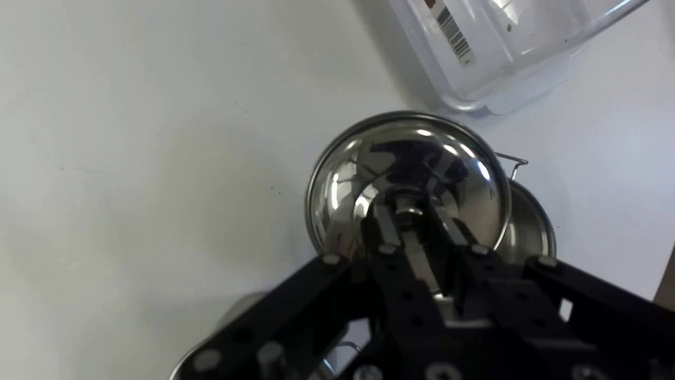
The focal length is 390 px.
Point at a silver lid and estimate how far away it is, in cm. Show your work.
Position in the image: (406, 148)
Opposite edges: (307, 189), (504, 175)
Apparent size = √((504 − 307)² + (189 − 175)²) = 197 px
True size ≈ 9.5 cm
Distance from the camera = focal length × true size / apparent size = 390 × 9.5 / 197 = 18.8 cm
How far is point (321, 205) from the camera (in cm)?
19.2
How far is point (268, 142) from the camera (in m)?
0.262
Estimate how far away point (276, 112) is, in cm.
26.0
